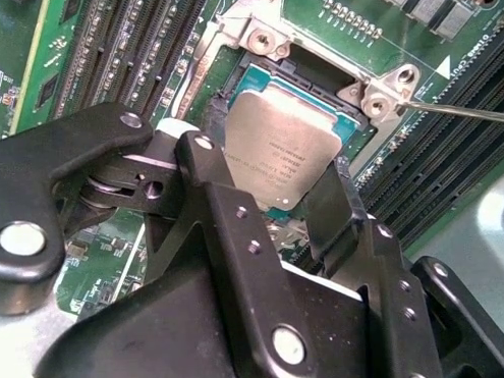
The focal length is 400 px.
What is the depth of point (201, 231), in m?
0.086
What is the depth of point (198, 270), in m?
0.075
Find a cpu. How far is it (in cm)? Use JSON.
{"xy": [276, 143], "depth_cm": 14.4}
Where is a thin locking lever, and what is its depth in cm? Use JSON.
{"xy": [488, 116], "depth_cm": 10.7}
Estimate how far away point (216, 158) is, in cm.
10.3
